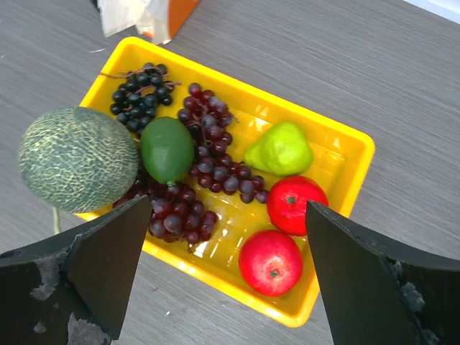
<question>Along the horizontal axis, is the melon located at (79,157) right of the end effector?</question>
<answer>Nope.</answer>
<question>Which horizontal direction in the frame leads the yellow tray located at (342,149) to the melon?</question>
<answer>Left.</answer>
